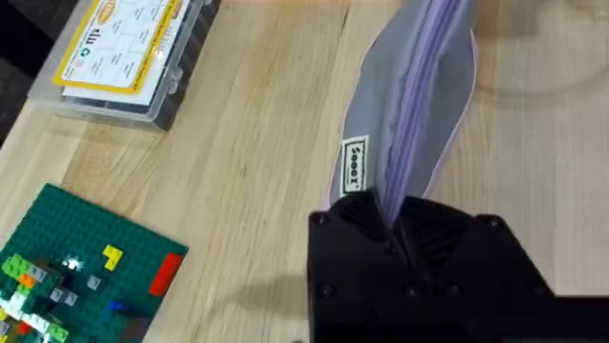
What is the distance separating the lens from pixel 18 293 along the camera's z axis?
0.876 feet

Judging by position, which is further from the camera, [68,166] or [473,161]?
[68,166]

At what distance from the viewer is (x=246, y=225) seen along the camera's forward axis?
28.2 cm

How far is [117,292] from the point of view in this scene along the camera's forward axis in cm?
27.5

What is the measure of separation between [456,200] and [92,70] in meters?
0.336

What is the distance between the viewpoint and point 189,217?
0.293m

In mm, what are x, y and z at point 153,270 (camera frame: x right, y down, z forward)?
(-119, 76, 277)

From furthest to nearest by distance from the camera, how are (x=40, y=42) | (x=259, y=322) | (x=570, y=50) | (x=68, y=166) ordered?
(x=40, y=42)
(x=68, y=166)
(x=570, y=50)
(x=259, y=322)

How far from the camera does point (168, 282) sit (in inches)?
10.66

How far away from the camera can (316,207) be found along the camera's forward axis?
277mm

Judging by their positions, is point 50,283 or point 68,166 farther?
point 68,166

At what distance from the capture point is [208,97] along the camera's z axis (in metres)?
0.334

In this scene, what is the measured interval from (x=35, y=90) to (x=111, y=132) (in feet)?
0.264

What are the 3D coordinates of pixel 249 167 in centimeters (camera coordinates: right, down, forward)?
(-4.5, -0.7, 30.0)

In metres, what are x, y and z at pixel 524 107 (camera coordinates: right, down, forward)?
(0.179, -0.054, 0.279)

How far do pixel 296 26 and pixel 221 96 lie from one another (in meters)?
0.104

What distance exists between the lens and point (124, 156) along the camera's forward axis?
1.069 feet

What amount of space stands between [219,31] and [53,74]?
165mm

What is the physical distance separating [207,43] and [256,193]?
176 millimetres

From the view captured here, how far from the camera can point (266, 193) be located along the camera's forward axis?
288 mm

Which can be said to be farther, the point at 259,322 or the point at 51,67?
the point at 51,67

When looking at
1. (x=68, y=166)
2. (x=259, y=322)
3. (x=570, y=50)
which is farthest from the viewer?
(x=68, y=166)

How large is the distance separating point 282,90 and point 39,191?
24.9 cm
